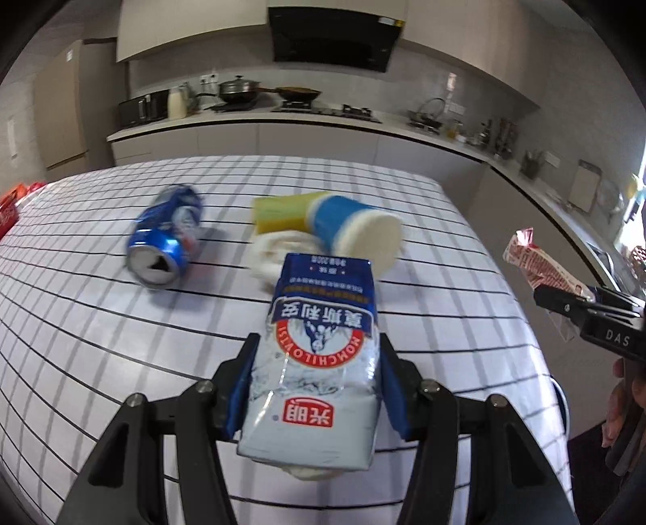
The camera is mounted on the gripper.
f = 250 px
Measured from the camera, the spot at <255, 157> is 1.5 ft away.
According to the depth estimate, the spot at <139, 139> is 4.2 ft from the camera.
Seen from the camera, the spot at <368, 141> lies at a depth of 4.4 ft.
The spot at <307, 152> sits 4.7 ft from the camera.
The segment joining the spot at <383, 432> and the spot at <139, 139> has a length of 6.8 ft.
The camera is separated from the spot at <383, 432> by 0.4 ft.
